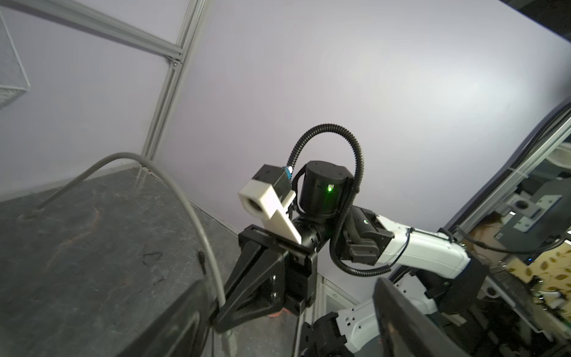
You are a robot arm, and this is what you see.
The camera is separated from pixel column 190, row 316 by 7 cm.
Pixel column 309, row 300 has a depth from the camera of 23 cm.
Measured from the camera, pixel column 173, row 292 is 47 cm away.
The depth of pixel column 178, row 324 is 7 cm.
Along the camera's viewing axis, pixel column 498, row 15 is 51 cm out.
The segment joining pixel column 172, row 208 and pixel column 498, row 15 has a length of 104 cm.
